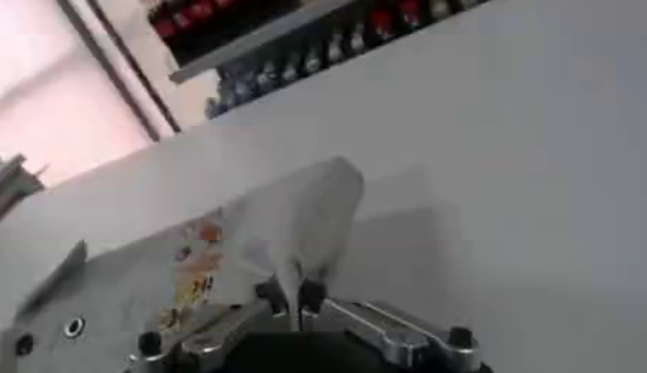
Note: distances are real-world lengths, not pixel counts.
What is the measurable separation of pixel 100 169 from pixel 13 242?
0.153 m

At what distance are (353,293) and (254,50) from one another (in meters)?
1.359

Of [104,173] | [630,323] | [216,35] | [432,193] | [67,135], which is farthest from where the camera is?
[67,135]

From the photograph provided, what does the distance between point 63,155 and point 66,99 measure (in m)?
0.375

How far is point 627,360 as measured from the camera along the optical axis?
16.7 cm

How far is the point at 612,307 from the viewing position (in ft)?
0.603

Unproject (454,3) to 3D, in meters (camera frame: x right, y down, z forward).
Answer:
(0.328, -0.461, 1.233)

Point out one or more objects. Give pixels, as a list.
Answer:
- grey cloth (232, 242)

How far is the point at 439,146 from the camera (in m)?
0.321

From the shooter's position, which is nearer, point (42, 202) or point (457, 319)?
point (457, 319)

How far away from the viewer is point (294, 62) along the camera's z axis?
1.404 metres

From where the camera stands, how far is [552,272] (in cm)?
20.7

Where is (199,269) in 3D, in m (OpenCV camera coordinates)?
(-0.085, 0.056, 0.315)

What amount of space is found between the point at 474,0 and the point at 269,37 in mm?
522

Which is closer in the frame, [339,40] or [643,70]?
[643,70]

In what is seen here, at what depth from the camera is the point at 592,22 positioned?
360 mm

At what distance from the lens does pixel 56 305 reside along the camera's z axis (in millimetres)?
374

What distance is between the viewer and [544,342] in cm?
18.4
